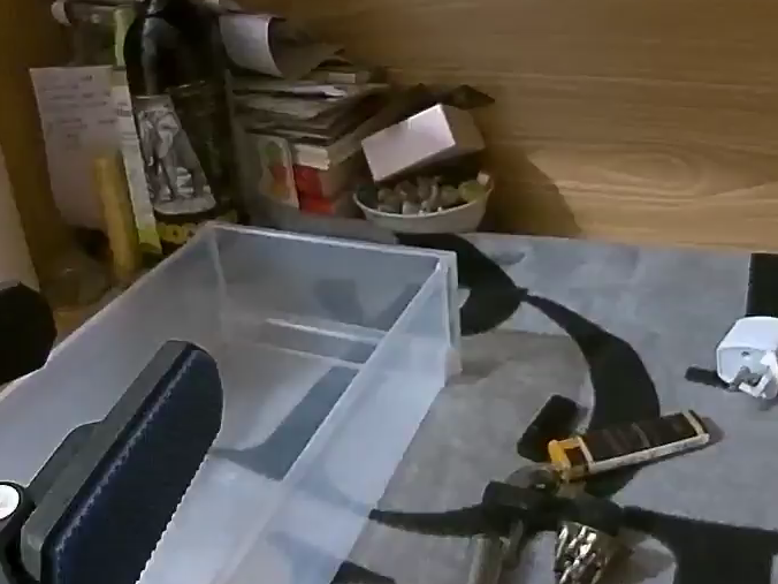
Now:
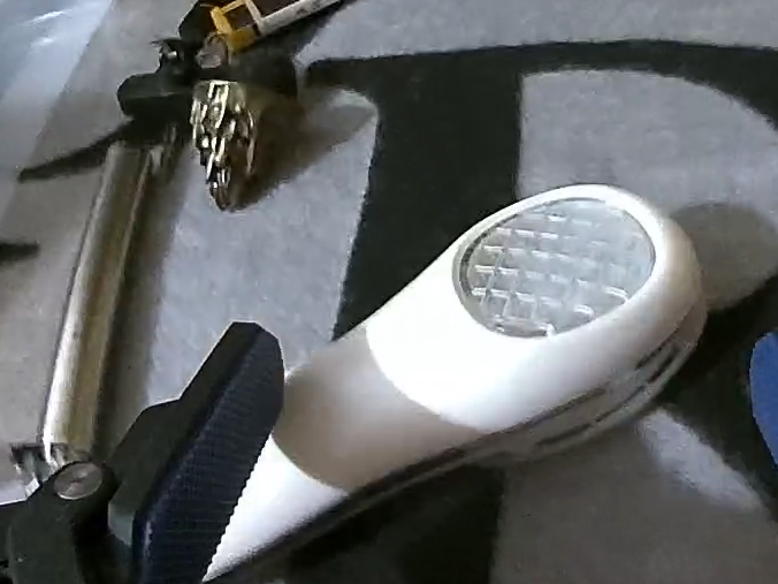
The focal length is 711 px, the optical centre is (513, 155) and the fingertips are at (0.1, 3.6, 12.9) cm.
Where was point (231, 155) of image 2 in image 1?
[585, 575]
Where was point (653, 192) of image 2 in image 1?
out of view
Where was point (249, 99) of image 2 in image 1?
[606, 543]
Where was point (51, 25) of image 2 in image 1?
[391, 386]
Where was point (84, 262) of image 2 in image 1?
out of view
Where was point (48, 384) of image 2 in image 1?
out of view
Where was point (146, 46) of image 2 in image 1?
[481, 442]
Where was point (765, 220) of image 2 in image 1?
out of view
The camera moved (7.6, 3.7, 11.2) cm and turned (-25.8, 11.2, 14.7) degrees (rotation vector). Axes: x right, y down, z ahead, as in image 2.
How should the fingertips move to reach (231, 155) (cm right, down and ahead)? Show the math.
Match in image 1: (585, 575)
Lens distortion: too large to triangulate
Depth by eye ≈ 18.1 cm
Right of the camera ≈ -7.6 cm
Down from the camera ≈ 0.0 cm
From the fingertips = (right, down, depth) − fingertips = (-7.6, 0.0, 18.1) − (0.1, 3.6, 12.9) = (-7.7, -3.6, 5.2) cm
Would closing now pinch that exact spot? no
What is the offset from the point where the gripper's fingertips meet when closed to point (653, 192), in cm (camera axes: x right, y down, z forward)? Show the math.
Match in image 1: out of view, so can't triangulate
Depth by eye ≈ 16.9 cm
Right of the camera = (x − centre x) × depth / focal length = (653 − 513) × 16.9 / 711 = 3.3 cm
Down from the camera = (y − centre y) × depth / focal length = (192 − 155) × 16.9 / 711 = 0.9 cm
From the fingertips = (right, down, depth) − fingertips = (3.3, 0.9, 16.9) − (0.1, 3.6, 12.9) = (3.2, -2.7, 4.0) cm
Would closing now pinch that exact spot? no
